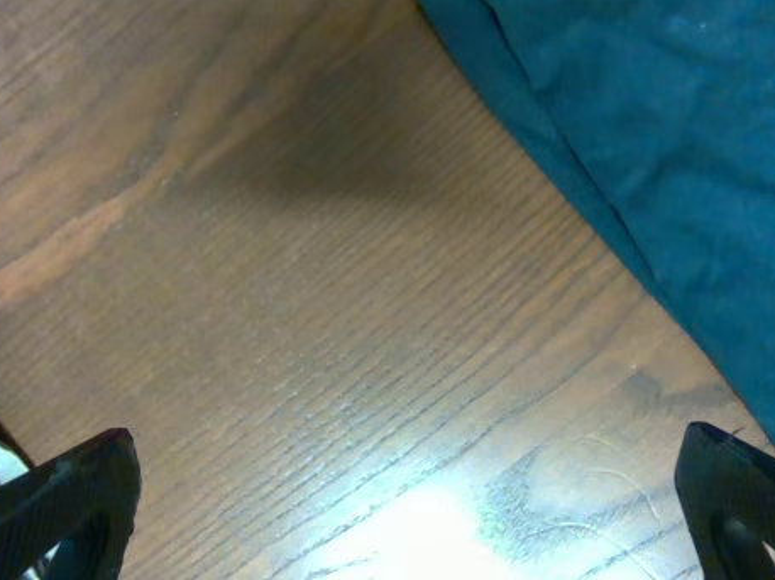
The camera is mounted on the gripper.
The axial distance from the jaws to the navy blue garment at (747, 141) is 16.0 centimetres.
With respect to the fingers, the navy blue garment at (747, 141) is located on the right.
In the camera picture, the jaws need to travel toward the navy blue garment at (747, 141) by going up.
